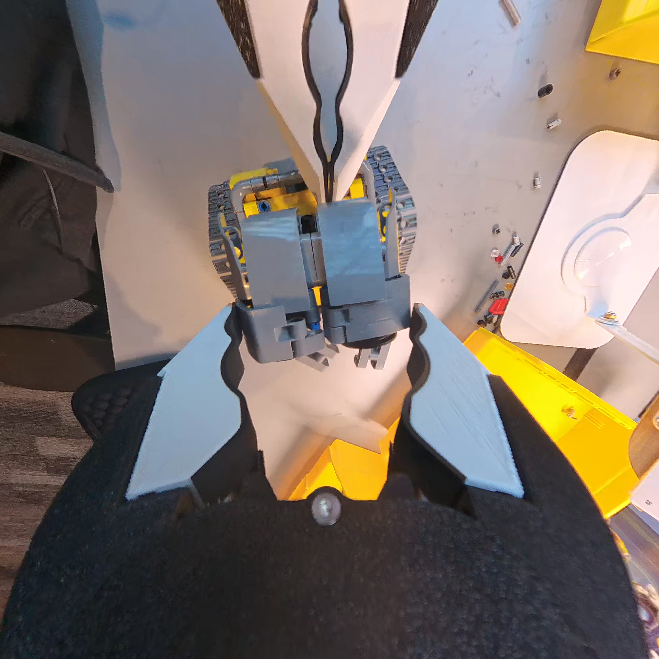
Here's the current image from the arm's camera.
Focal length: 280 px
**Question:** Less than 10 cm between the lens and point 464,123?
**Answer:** no

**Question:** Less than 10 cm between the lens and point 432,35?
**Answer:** no

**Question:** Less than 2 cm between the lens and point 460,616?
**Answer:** no

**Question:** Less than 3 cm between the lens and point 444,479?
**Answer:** no

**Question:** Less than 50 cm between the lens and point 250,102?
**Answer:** yes

